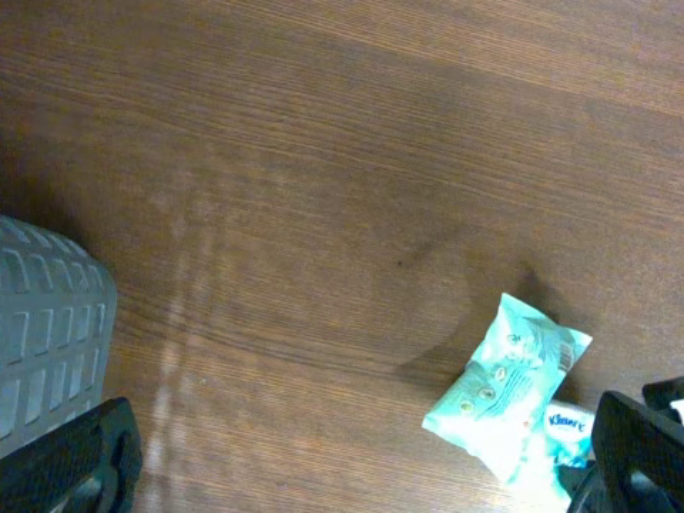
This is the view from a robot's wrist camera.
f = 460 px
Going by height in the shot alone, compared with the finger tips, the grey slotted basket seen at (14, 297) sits higher.
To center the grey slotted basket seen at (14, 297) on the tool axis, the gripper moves 17.3 cm left and 4.4 cm down.
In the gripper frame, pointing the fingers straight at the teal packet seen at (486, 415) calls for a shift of 8.6 cm right and 17.9 cm down.
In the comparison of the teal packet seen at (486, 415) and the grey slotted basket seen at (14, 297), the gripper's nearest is the grey slotted basket.
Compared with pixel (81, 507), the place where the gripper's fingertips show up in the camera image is higher.
